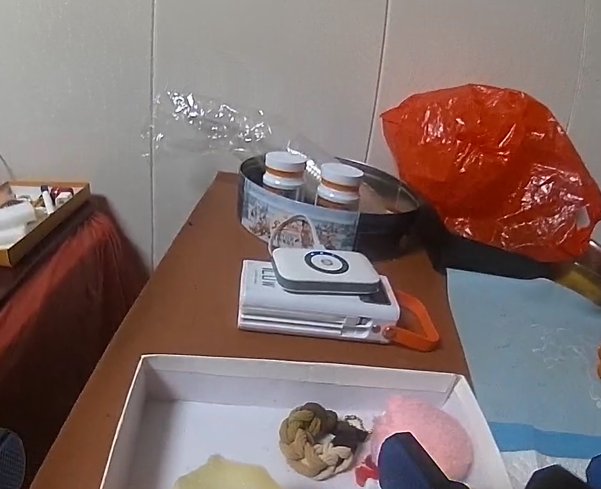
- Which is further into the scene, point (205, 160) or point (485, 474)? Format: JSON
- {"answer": "point (205, 160)"}
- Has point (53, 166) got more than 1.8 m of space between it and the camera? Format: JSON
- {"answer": false}
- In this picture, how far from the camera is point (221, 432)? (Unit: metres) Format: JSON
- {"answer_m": 0.272}
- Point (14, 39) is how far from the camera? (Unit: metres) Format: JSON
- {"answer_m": 0.641}
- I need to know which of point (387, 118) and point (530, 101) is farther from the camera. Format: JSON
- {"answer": "point (387, 118)"}
